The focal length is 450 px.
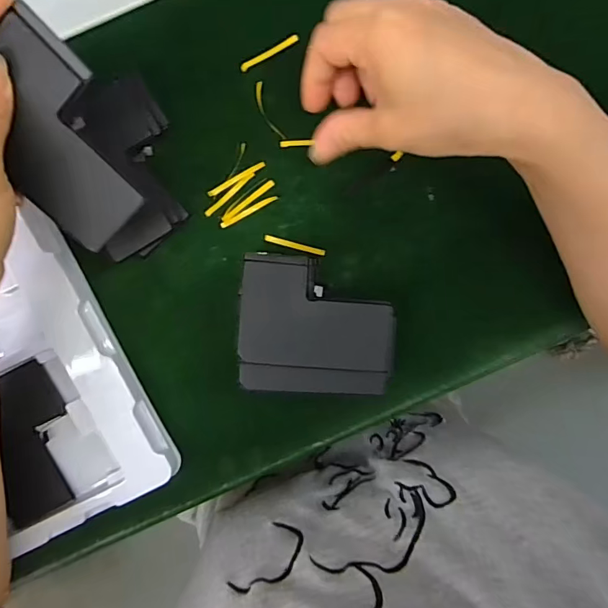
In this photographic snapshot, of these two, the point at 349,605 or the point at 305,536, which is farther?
the point at 305,536

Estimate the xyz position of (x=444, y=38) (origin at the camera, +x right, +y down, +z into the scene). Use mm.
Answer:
(62, -117, 197)

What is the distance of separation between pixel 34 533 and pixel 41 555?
0.69 inches

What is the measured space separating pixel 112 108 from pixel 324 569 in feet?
0.911

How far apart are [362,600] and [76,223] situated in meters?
0.228

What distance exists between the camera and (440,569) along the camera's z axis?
213 millimetres

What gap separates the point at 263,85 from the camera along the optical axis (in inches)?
10.92

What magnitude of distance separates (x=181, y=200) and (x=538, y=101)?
198 mm

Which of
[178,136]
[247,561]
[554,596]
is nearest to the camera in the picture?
[554,596]

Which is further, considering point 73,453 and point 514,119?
point 73,453

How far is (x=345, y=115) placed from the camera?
247 mm

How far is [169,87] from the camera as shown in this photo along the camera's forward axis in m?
0.268

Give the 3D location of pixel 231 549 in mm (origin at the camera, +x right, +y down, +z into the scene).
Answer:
(-42, 142, 257)

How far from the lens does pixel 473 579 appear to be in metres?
0.203

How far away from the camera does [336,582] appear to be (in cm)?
22.1

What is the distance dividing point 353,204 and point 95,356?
0.187 m

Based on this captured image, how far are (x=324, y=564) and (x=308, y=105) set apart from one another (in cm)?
25.5

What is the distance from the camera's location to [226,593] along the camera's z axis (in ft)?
0.769

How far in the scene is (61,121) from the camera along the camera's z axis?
0.672ft

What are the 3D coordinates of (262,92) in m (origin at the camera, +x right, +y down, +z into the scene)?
(-0.026, -0.132, 0.278)

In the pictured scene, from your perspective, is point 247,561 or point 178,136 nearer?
point 247,561

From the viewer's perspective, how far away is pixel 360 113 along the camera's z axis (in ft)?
0.791

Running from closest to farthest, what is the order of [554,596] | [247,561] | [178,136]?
[554,596]
[247,561]
[178,136]
